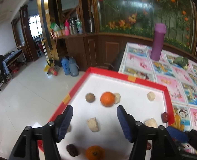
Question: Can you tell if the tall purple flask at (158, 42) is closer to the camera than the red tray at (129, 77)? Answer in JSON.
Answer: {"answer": false}

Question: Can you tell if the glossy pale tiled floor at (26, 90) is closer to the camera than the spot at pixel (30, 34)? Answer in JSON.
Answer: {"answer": true}

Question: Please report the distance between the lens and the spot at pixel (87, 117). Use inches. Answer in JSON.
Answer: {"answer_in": 6.8}

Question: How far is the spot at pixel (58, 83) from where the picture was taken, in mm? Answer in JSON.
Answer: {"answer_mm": 1518}

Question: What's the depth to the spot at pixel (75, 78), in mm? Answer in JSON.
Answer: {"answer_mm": 1594}

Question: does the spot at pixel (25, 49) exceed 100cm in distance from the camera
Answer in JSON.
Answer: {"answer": true}

